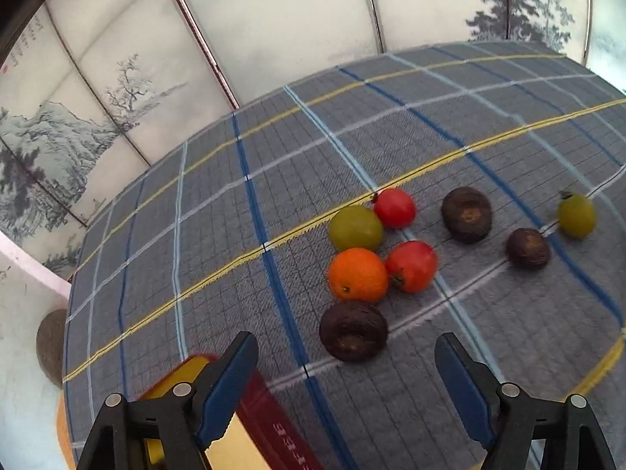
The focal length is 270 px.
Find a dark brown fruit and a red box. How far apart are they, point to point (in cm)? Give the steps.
Dark brown fruit: at (353, 331), depth ≈ 14.4 cm
Red box: at (283, 441), depth ≈ 12.2 cm
Difference in the image plane ≈ 7.3 cm
Depth difference = 14.4 − 12.2 = 2.2 cm
Total distance = √(difference in the image plane² + depth difference²) = √(7.3² + 2.2²) = 7.6 cm
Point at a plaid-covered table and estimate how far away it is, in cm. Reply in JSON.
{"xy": [431, 113], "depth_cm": 26.7}
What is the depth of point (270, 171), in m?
0.270
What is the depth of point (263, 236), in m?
0.226
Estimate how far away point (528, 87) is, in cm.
27.7
